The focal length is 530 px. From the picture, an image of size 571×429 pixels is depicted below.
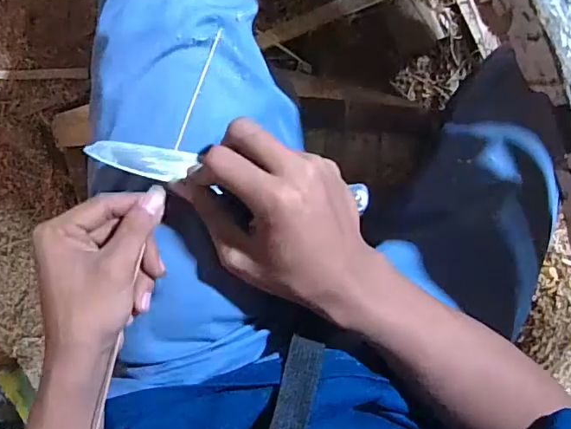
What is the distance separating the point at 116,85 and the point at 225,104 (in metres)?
0.079

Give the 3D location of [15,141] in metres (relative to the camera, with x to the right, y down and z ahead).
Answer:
(-0.420, -0.111, 0.752)

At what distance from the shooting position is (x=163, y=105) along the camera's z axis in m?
0.350

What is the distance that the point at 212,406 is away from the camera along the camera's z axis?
363mm

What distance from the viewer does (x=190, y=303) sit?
0.378 m

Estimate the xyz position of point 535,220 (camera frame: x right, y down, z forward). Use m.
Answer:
(0.257, 0.012, 0.499)

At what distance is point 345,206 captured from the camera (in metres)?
0.348

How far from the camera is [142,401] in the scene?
14.46 inches

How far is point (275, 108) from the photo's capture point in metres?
0.404

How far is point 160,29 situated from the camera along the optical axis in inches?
13.65

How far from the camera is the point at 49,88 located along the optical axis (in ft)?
2.487

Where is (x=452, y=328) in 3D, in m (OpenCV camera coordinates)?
(0.118, 0.079, 0.353)

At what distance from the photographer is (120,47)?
35.0 centimetres
